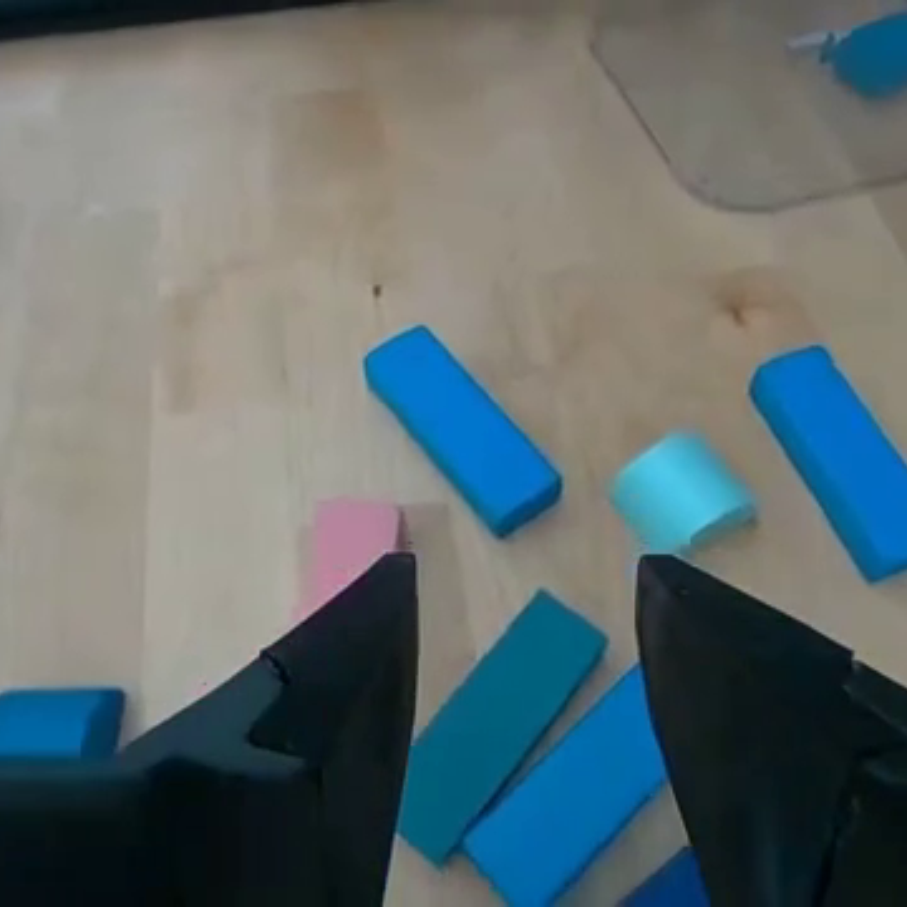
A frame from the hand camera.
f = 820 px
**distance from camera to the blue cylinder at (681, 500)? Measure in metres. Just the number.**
0.24

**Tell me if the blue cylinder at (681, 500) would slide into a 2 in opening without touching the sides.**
Yes.

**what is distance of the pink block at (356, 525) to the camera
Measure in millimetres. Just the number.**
239

